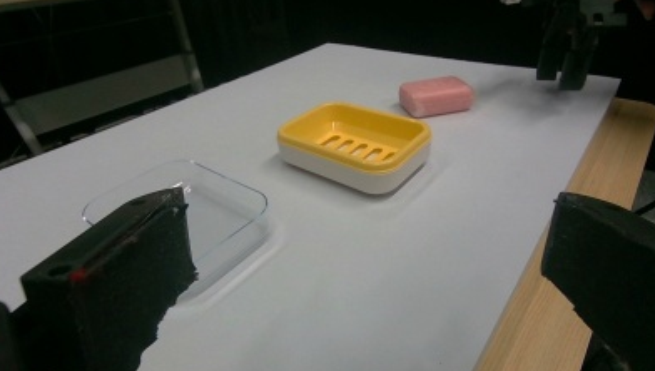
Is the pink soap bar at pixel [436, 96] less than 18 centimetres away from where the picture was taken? no
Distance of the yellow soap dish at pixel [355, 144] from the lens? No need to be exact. approx. 37 centimetres
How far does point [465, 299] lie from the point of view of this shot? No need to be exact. approx. 22 centimetres
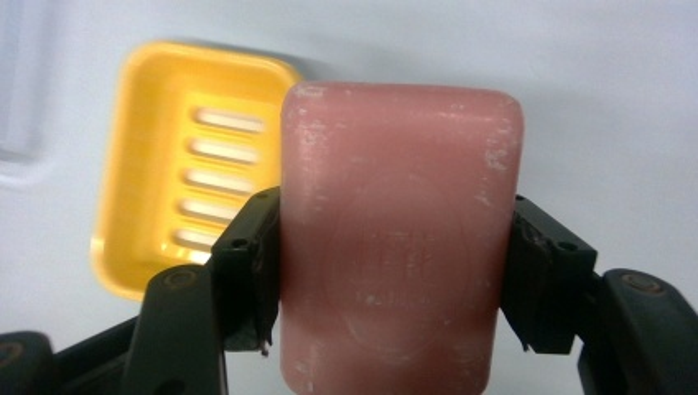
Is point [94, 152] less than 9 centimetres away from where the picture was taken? no
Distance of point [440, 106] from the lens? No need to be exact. approx. 7 centimetres
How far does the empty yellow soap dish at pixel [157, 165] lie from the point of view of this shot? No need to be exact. approx. 19 centimetres
